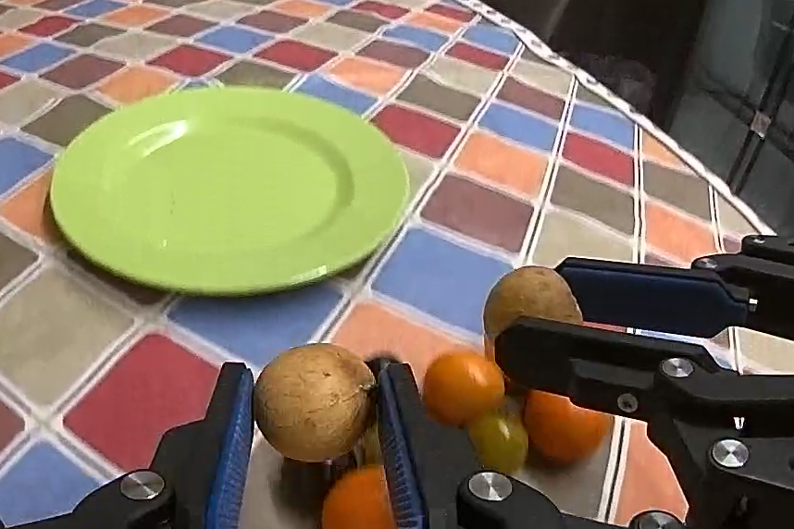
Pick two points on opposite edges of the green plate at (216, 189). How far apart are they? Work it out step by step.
Real size ≈ 21.7 cm
Edge pixels: (50, 191), (407, 191)
Size in pixels = 407 - 50 = 357 px
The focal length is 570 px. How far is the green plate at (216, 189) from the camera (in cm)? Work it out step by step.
Distance = focal length × real size / size in pixels = 570 × 21.7 / 357 = 34.6 cm
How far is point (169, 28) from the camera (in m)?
0.607
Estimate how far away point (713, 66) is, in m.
1.203
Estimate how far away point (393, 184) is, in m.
0.350
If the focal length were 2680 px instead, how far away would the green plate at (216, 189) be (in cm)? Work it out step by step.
Distance = focal length × real size / size in pixels = 2680 × 21.7 / 357 = 162.9 cm
